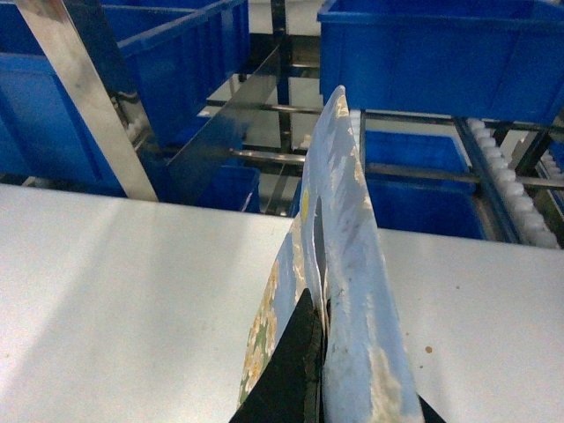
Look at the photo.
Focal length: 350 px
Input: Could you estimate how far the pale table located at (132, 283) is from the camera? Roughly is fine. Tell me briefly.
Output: Roughly 32 cm.
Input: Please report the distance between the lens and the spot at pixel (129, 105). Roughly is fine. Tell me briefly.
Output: Around 31 cm.
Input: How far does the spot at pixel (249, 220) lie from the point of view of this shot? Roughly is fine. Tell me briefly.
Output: About 35 cm from the camera.
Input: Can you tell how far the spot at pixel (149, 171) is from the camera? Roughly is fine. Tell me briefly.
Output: About 35 cm.
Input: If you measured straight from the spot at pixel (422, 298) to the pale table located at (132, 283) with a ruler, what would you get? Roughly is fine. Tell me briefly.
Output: Just about 25 cm.
